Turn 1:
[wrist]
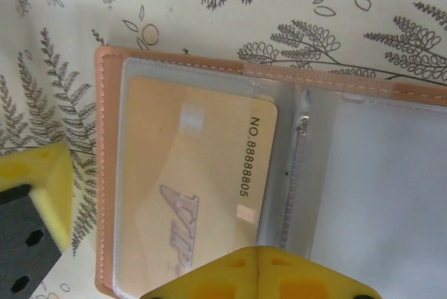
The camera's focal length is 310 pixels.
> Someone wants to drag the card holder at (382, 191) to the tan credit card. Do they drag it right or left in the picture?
left
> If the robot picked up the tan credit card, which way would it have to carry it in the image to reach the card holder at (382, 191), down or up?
down
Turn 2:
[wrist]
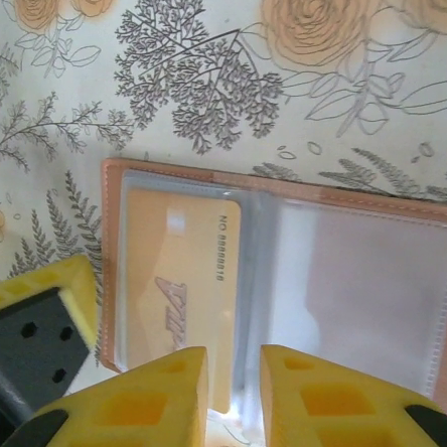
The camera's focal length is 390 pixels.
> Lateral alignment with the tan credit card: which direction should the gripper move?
left
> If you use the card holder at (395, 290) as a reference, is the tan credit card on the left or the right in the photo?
left
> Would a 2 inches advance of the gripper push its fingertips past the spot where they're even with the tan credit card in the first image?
Yes
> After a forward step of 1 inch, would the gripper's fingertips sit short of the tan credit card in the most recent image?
Yes
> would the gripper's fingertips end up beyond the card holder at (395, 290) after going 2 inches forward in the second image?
Yes
